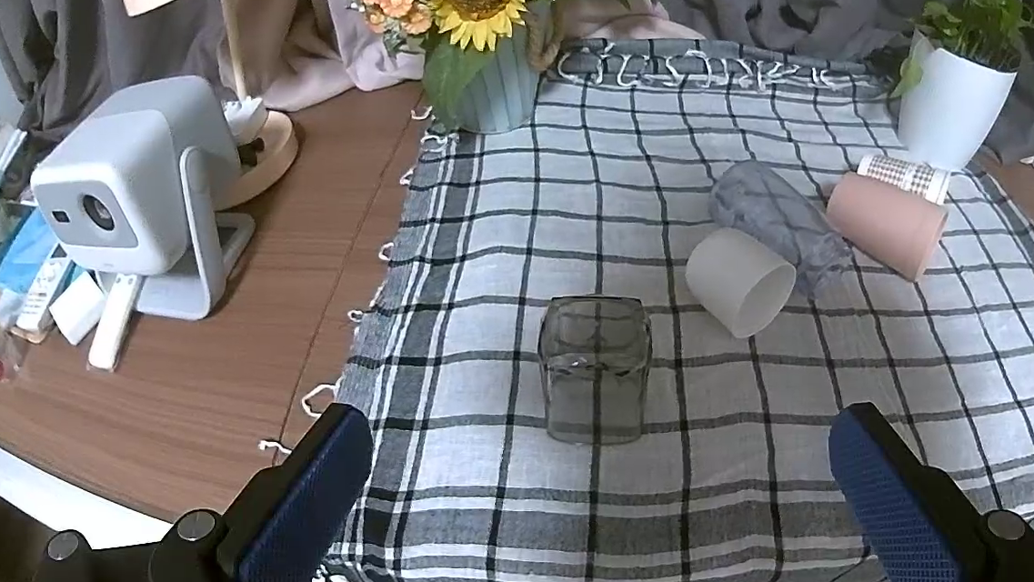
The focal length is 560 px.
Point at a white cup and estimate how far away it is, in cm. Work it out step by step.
Location: (740, 282)
Opposite edges: (707, 310), (768, 249)
Apparent size = √((768 - 707)² + (310 - 249)²) = 86 px
True size ≈ 6.4 cm
Depth = focal length · true size / apparent size = 560 · 6.4 / 86 = 41.7 cm
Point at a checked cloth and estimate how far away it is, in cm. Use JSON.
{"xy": [477, 516], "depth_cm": 31.4}
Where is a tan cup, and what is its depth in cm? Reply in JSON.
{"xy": [891, 225], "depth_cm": 44.7}
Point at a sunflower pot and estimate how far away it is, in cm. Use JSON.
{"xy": [497, 101], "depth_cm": 59.1}
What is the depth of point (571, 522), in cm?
31.3
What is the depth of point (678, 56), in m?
0.70
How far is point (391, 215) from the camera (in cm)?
52.5
